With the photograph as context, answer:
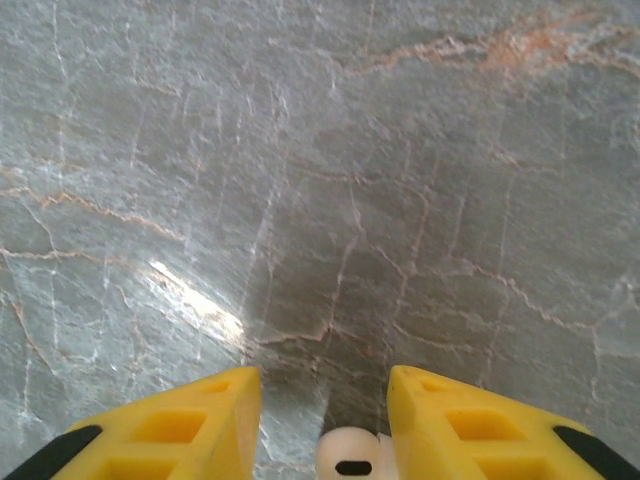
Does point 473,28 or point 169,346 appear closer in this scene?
point 473,28

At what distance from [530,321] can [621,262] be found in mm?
21

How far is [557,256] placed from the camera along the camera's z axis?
81 millimetres

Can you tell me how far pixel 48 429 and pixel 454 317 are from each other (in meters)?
0.122

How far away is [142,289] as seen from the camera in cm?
10.2

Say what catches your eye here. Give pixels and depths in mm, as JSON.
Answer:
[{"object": "white earbud", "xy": [352, 457], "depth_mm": 92}]

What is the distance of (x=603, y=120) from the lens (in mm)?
76

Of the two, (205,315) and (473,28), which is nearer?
(473,28)

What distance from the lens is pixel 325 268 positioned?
91 millimetres

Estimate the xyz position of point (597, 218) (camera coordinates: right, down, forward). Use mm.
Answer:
(56, -4, 79)

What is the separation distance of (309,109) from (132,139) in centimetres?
4.5

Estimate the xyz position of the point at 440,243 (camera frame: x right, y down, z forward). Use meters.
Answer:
(0.025, 0.001, 0.085)

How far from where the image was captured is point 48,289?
0.107 m

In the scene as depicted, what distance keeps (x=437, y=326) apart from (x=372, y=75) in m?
0.057

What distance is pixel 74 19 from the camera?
0.304 feet

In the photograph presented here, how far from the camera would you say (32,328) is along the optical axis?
0.111 m

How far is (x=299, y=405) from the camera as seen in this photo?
0.099 m
